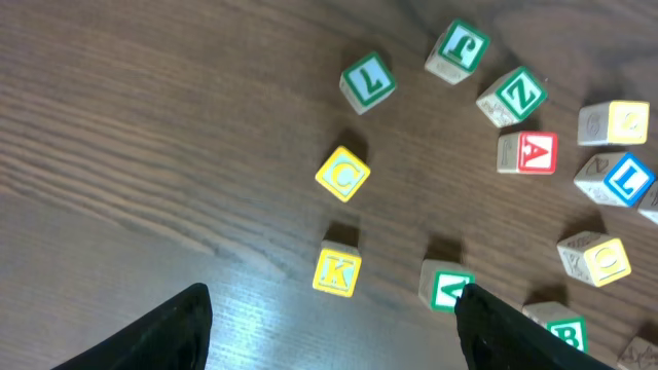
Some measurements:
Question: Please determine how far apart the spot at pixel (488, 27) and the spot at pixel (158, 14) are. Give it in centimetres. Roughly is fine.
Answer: 27 centimetres.

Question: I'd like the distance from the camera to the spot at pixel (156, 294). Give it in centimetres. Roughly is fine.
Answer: 27 centimetres.

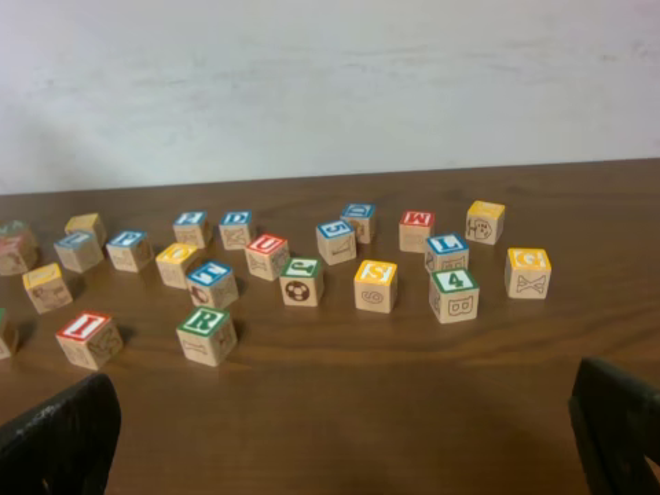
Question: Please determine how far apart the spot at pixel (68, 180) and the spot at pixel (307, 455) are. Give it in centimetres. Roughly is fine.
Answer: 58 centimetres.

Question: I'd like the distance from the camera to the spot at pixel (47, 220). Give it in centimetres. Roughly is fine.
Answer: 58 centimetres.

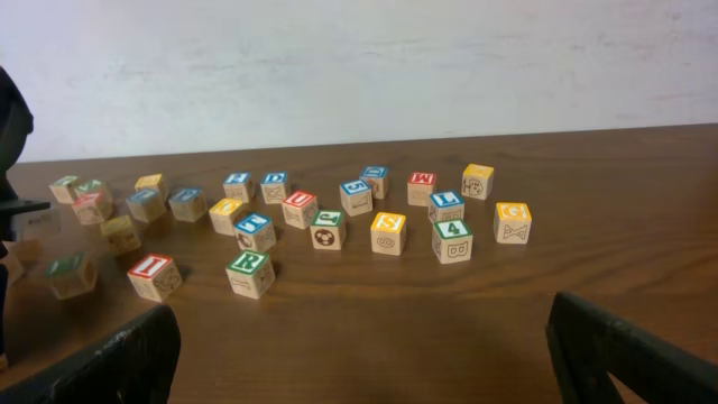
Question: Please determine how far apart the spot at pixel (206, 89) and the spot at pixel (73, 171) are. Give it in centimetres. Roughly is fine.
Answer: 28 centimetres.

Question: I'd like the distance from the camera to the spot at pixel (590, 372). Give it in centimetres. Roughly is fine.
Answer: 8 centimetres.

